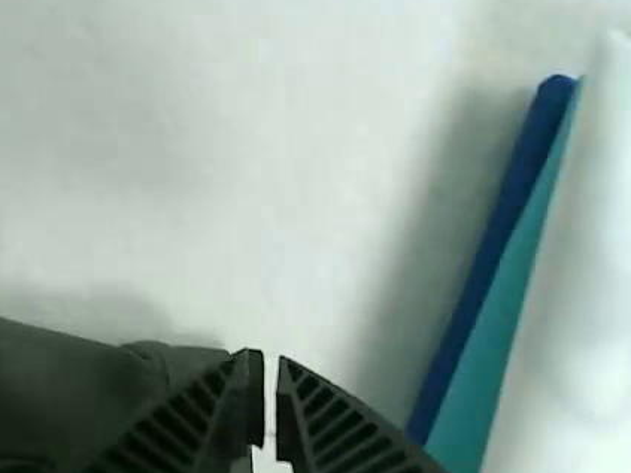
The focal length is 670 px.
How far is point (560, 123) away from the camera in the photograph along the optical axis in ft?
0.52

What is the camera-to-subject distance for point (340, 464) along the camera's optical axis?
0.10 meters

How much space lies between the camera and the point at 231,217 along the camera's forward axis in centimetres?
16.8

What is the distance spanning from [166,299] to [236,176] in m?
0.04

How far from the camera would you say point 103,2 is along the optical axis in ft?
0.52

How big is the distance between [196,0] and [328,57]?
0.03 m

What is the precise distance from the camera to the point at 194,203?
0.17 m

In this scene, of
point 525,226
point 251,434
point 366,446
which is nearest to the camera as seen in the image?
point 366,446

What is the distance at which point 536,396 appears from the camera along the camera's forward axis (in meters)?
0.13

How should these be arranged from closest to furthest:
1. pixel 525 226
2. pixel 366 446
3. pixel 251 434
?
pixel 366 446
pixel 251 434
pixel 525 226

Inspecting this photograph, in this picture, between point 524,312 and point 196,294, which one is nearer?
point 524,312

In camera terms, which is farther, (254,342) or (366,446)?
(254,342)

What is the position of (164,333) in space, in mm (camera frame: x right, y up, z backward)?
(-39, -25, -171)

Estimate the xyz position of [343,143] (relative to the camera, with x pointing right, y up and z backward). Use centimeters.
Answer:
(0.7, 2.3, -16.8)

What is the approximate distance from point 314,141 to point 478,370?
67 millimetres

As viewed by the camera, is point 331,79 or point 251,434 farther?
point 331,79

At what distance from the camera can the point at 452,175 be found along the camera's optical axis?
17.1cm

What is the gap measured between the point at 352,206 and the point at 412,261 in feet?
0.07

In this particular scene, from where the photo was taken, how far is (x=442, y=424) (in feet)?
0.50

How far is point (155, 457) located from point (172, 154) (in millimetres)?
86

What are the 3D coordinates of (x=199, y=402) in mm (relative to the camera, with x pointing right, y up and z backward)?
(-20, -29, -116)

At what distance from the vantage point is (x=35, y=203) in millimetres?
164

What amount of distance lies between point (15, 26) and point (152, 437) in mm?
106
